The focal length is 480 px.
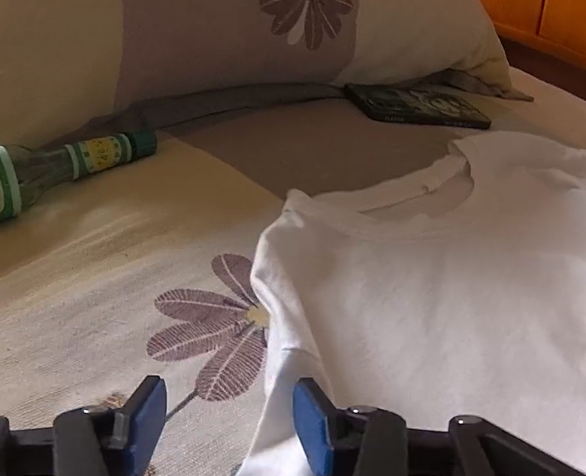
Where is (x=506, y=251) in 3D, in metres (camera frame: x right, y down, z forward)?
(0.136, 0.007, 0.287)

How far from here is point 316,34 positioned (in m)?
0.426

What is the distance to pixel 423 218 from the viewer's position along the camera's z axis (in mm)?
304

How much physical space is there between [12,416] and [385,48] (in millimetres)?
476

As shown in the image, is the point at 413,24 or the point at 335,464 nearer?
the point at 335,464

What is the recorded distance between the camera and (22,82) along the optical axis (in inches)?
11.85

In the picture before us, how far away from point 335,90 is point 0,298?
0.385 metres

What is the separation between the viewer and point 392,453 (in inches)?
3.27

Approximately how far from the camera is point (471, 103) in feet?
1.837

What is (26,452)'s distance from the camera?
0.081 m

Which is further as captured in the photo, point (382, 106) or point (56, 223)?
point (382, 106)

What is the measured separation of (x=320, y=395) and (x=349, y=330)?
0.109 metres

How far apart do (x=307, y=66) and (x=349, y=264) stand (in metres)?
0.251

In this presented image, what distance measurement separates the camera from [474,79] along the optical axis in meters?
0.599

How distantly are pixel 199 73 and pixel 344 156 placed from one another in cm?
13.8

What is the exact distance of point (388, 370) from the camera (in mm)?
208

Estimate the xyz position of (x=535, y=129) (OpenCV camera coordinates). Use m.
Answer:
(0.300, -0.136, 0.529)

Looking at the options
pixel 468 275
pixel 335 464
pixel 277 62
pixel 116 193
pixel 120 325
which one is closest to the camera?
pixel 335 464

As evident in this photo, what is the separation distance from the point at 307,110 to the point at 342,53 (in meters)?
0.071

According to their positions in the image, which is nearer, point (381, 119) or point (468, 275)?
point (468, 275)

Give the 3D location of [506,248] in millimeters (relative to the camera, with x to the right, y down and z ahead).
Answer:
(138, 4, 290)

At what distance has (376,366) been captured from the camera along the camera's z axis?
0.209 metres

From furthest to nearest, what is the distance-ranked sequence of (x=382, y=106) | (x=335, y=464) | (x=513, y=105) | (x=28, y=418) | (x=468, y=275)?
(x=513, y=105)
(x=382, y=106)
(x=468, y=275)
(x=28, y=418)
(x=335, y=464)
